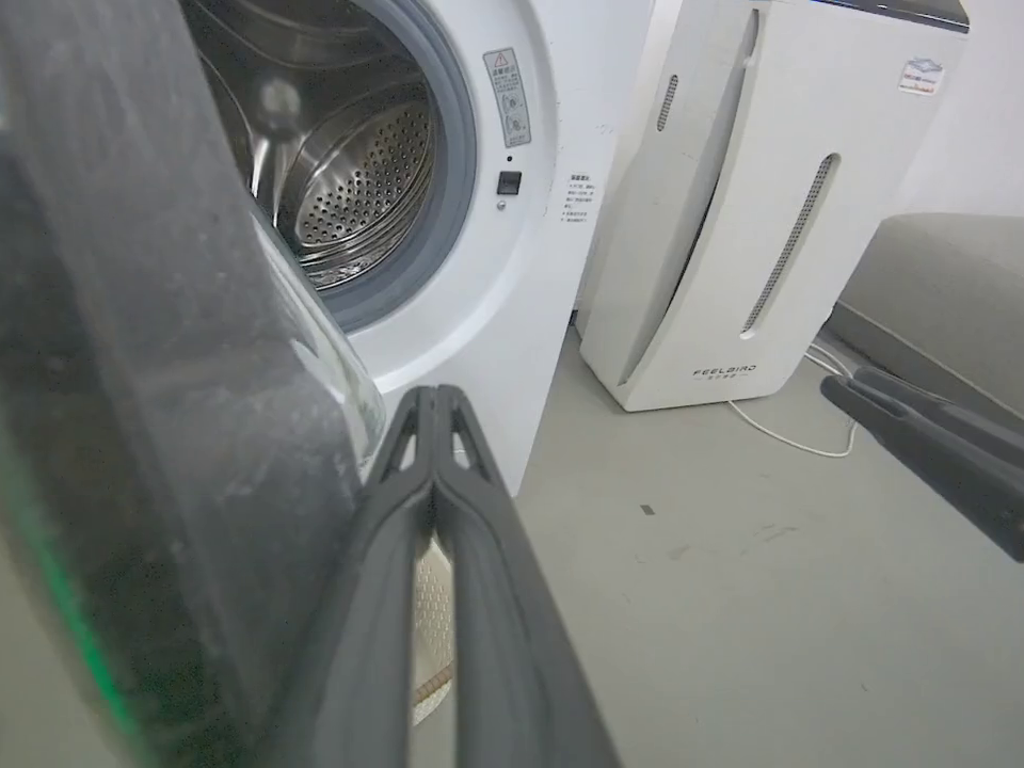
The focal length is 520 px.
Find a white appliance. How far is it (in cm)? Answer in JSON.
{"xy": [803, 83], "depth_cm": 66.6}
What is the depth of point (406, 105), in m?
0.781
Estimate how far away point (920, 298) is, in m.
1.130
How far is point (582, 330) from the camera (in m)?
1.199
